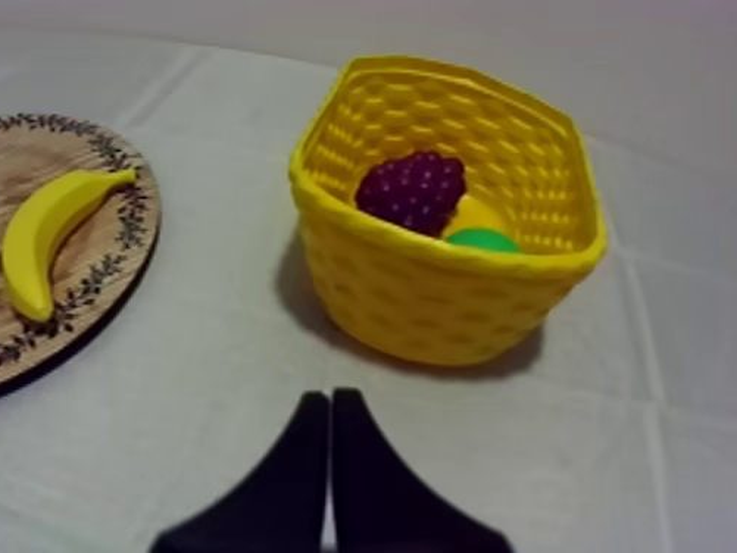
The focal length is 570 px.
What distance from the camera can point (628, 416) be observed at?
338 mm

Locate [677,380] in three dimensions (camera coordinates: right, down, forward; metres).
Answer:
(0.226, 0.075, 0.370)

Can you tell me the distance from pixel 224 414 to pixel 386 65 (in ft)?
0.888

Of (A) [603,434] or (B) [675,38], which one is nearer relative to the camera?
(A) [603,434]

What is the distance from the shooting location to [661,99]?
23.36 inches

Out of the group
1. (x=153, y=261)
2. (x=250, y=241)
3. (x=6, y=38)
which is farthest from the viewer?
(x=6, y=38)

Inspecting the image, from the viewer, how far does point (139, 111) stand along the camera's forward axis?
0.482 m

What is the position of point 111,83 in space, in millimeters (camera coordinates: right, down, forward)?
(-258, -195, 511)

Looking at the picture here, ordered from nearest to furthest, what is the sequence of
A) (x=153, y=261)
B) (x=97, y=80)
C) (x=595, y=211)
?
(x=595, y=211)
(x=153, y=261)
(x=97, y=80)

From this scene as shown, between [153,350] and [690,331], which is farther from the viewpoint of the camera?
[690,331]

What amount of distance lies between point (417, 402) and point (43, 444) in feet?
0.679

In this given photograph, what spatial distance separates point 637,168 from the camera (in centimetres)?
59.1

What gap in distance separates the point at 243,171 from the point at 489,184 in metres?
0.198

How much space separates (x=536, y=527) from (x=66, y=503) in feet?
0.787

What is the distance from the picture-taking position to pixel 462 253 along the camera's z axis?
0.255 meters

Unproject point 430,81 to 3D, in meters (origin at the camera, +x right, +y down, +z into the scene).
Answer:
(0.047, -0.148, 0.417)

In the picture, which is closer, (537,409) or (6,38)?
(537,409)

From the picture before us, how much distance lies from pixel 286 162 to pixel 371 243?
221 mm

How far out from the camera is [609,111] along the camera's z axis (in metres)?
0.612

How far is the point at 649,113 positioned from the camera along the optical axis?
1.989ft

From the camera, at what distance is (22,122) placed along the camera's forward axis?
0.426 meters

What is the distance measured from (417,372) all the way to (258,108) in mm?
312

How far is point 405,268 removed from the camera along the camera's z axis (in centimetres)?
26.9
